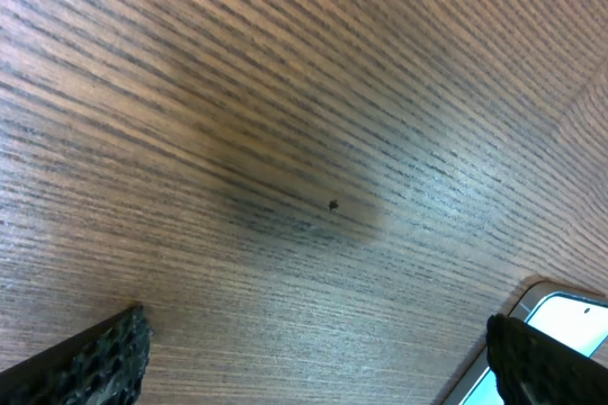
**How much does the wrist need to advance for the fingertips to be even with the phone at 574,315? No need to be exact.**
Approximately 5 centimetres

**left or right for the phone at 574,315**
Right

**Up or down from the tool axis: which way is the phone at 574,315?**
Down

